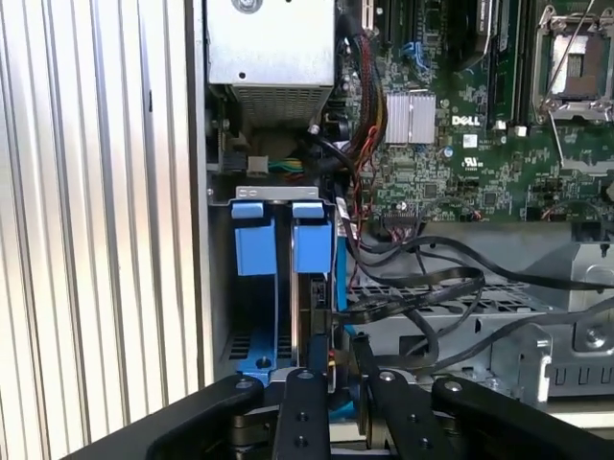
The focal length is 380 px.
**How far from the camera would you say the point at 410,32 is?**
about 0.331m

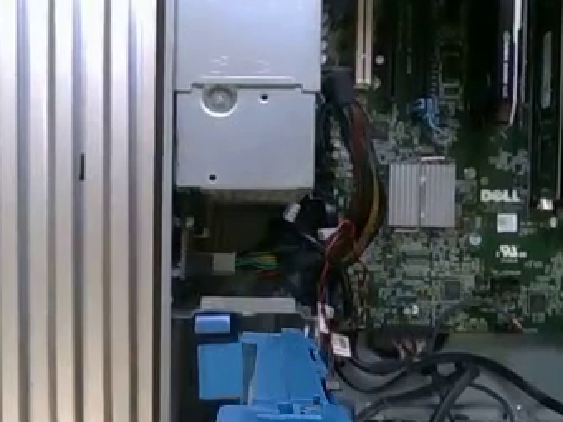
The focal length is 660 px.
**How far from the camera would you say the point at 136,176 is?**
about 0.452m

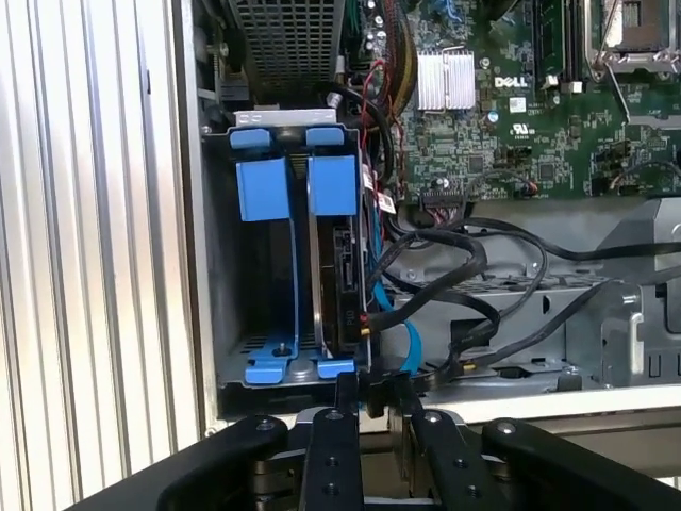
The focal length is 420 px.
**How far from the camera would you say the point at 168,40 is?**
about 0.325m

